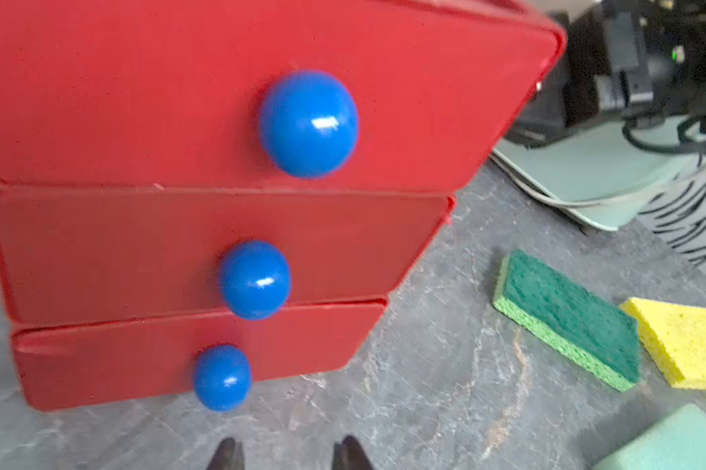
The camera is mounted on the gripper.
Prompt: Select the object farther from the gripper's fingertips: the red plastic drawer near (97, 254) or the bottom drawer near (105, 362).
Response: bottom drawer

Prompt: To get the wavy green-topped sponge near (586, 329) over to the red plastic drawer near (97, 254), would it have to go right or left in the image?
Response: left

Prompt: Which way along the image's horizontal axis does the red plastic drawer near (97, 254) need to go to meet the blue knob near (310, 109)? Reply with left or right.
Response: right

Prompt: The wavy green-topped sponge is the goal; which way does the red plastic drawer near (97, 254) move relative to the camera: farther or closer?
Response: farther

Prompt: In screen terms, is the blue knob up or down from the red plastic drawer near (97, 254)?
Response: up

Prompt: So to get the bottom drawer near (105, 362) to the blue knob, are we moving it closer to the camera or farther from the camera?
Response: closer

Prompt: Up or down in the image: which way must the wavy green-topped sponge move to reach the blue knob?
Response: up

